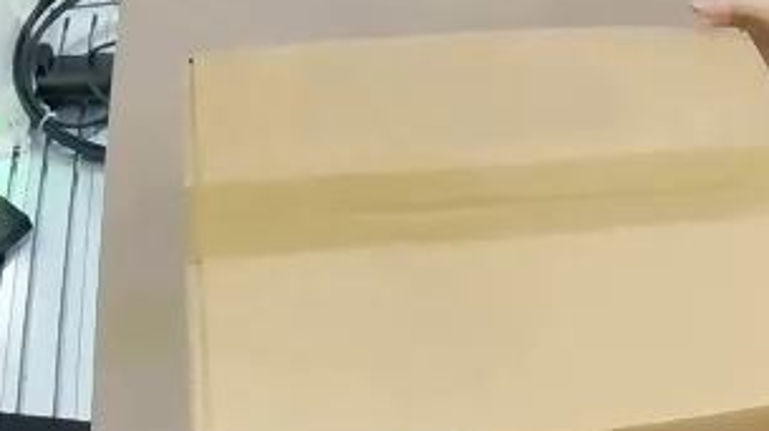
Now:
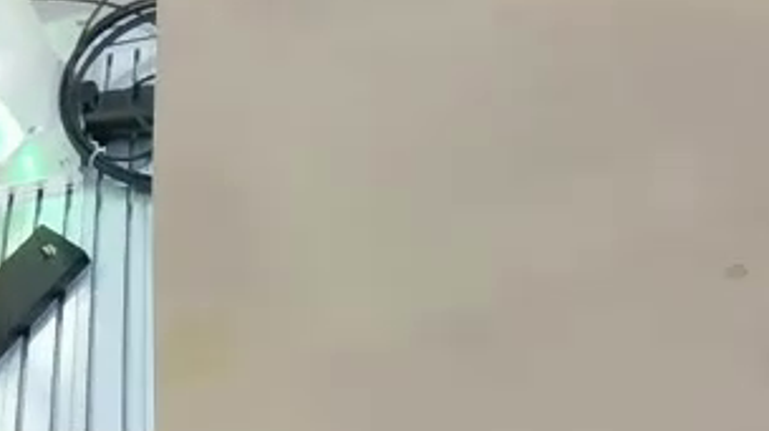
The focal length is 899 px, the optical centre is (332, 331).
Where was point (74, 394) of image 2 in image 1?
[7, 361]
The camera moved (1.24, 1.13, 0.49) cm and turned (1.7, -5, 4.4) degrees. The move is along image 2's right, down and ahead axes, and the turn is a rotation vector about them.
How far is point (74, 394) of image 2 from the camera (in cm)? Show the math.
Match in image 1: (7, 361)
Lens distortion: too large to triangulate
Depth ≈ 69.2 cm
